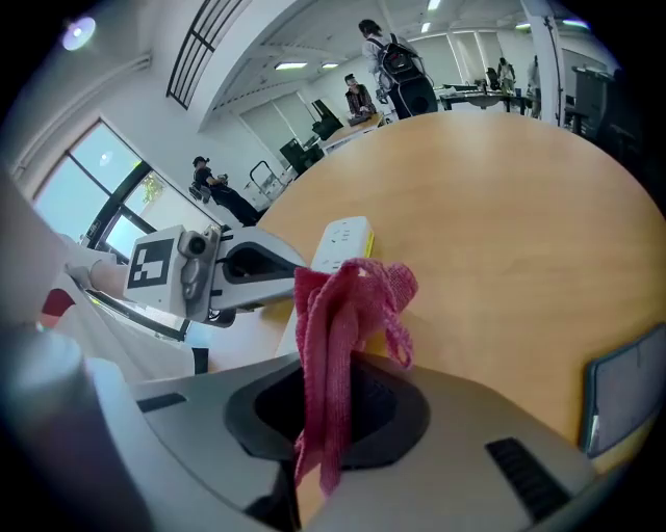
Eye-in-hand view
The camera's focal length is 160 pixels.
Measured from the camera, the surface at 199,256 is 5 in away.
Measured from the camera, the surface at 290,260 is 6 in away.
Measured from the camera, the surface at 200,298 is 5 in away.
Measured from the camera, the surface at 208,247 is 6 in away.
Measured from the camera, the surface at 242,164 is 141 in away.
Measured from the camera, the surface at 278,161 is 175 in away.
